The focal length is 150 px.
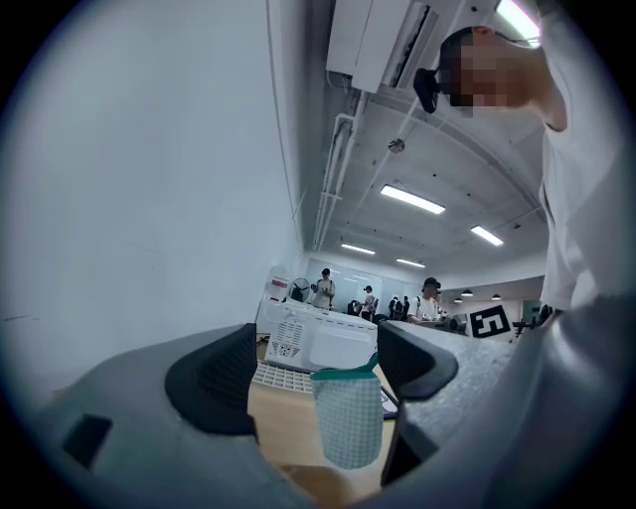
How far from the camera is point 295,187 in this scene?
199.5 cm

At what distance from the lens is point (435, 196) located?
281.5 centimetres

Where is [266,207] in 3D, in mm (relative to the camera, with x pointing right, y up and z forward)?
(-442, 378, 1244)

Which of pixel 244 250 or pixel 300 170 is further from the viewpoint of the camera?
pixel 300 170

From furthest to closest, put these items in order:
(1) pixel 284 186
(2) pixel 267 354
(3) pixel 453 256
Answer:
(3) pixel 453 256 > (1) pixel 284 186 > (2) pixel 267 354

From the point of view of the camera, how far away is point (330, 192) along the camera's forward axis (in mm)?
2560

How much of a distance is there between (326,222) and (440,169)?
270.4 centimetres

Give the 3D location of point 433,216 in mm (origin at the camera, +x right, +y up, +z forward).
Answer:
(3152, 930, 3421)

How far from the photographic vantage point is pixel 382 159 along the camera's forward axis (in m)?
2.492

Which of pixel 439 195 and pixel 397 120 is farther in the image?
pixel 439 195

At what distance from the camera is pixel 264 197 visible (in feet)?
3.771

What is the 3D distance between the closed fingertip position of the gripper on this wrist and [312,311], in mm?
523

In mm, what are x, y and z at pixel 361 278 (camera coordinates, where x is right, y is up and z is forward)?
(1466, -955, 4872)

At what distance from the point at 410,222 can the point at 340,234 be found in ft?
7.661

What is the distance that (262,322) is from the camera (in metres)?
1.564

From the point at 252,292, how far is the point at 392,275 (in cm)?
484.0

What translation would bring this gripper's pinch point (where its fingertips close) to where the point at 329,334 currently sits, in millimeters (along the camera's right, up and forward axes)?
(38, -275, 428)

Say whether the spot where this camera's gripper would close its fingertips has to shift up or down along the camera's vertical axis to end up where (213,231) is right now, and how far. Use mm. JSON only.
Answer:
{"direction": "up", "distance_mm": 148}

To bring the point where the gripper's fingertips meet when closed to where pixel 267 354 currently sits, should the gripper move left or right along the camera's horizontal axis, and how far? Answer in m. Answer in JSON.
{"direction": "left", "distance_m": 0.207}

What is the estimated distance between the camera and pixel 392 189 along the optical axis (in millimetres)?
2126

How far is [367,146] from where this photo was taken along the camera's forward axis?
232.3 cm

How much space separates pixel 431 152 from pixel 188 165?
321.9 cm

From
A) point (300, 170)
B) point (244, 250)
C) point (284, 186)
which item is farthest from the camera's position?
point (300, 170)

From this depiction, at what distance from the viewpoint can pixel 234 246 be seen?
0.882 m

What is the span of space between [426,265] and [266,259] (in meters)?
5.858

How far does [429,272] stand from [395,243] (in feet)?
5.924
